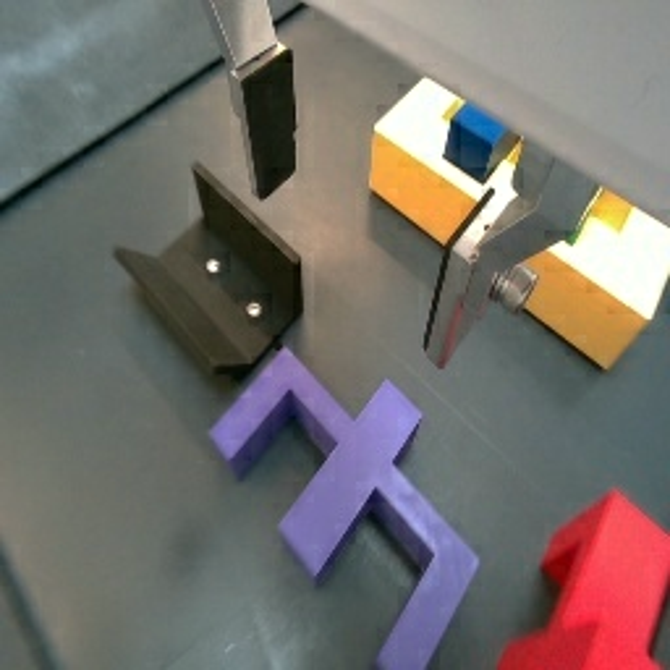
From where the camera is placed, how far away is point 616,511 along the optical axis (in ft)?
0.66

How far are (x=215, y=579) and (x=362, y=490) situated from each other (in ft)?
0.32

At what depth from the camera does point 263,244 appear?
0.31 m

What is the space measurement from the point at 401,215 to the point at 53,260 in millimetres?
312

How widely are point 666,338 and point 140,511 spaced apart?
1.344 ft

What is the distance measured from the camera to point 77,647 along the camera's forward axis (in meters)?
0.23

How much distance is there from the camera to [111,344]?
1.044 ft

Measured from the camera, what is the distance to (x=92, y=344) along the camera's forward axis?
12.52 inches

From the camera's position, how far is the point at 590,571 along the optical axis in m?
0.19

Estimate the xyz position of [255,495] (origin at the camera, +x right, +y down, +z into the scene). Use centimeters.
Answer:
(-4.8, 8.0, 27.0)

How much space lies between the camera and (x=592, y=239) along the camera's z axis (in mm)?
297

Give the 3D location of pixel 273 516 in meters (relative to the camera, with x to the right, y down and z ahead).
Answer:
(-0.035, 0.089, 0.264)

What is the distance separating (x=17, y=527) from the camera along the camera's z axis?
0.26 metres

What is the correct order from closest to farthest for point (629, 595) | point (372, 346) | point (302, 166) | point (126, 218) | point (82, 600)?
point (629, 595) → point (82, 600) → point (372, 346) → point (126, 218) → point (302, 166)

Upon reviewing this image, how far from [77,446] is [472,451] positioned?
27.6 cm

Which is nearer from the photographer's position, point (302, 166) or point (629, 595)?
point (629, 595)

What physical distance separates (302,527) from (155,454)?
11.7 cm

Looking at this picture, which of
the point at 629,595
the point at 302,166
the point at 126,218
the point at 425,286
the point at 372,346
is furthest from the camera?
the point at 302,166

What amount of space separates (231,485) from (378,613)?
11.1cm

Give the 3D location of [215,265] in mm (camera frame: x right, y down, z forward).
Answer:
(-93, -43, 338)

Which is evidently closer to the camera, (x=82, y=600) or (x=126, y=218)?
(x=82, y=600)

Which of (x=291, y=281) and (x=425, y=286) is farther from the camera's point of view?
(x=425, y=286)

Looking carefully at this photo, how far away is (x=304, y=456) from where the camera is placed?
0.28 meters
